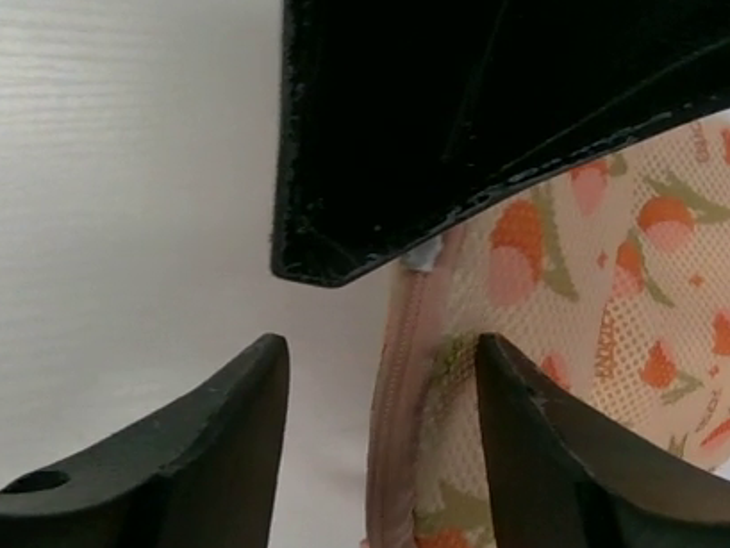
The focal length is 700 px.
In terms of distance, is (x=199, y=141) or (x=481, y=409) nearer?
(x=481, y=409)

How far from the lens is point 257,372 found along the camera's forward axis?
0.121 m

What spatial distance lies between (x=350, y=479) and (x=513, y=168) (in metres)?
0.213

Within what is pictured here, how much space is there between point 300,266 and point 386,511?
0.050m

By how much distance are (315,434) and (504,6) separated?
0.220 m

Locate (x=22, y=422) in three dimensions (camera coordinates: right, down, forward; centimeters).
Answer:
(-11.4, 4.9, 23.7)

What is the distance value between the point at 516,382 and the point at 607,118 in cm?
4.7

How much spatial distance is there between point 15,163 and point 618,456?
8.17 inches

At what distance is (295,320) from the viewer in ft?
0.874

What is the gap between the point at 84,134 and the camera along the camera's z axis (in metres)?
0.231

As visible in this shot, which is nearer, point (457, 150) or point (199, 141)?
point (457, 150)

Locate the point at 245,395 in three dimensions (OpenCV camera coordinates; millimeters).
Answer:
(-19, 19, 110)

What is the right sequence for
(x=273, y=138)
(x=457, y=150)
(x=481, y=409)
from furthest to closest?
(x=273, y=138)
(x=481, y=409)
(x=457, y=150)

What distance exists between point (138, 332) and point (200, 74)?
92 millimetres

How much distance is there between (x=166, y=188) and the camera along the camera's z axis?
24.3cm

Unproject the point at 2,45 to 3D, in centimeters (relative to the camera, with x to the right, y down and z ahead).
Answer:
(-11.2, -7.1, 21.9)

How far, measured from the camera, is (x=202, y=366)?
257 mm

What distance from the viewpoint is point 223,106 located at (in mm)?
246

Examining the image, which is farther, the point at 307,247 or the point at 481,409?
the point at 481,409

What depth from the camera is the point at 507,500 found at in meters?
0.116

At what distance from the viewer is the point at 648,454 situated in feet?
0.285

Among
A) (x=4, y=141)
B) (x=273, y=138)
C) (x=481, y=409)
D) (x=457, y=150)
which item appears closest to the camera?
(x=457, y=150)

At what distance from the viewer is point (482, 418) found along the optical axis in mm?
137
